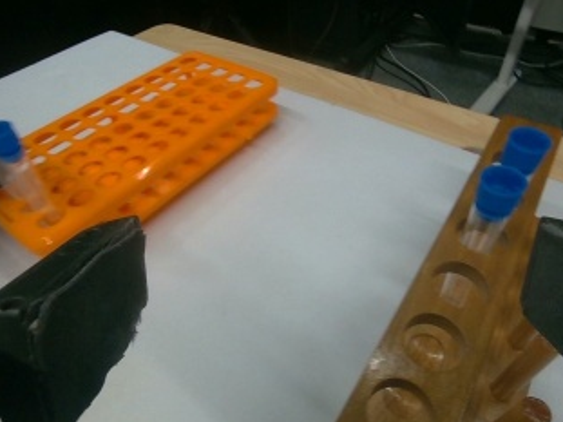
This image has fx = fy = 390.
depth of the wooden rack at (x=455, y=339) (m): 0.147
closer one (the spot at (x=165, y=13), the spot at (x=245, y=354)): spot at (x=245, y=354)
estimated 3D distance, the wooden rack at (x=455, y=339) to the spot at (x=55, y=176) (m): 0.283
distance the spot at (x=283, y=250) to the spot at (x=165, y=13) (m): 1.438
the spot at (x=478, y=33) distance to camera (m): 1.862
